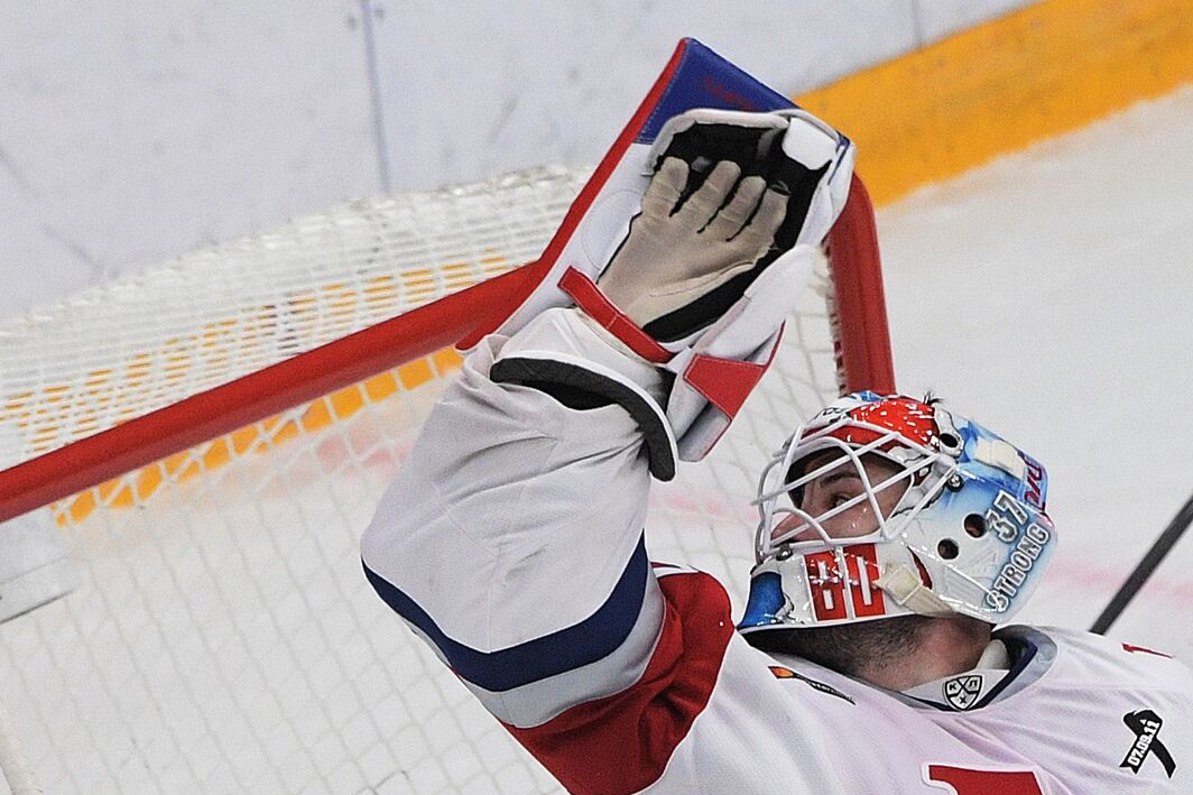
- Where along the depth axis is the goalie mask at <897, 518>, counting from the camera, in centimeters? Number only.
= 274.5
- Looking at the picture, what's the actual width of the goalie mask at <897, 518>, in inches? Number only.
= 8.4
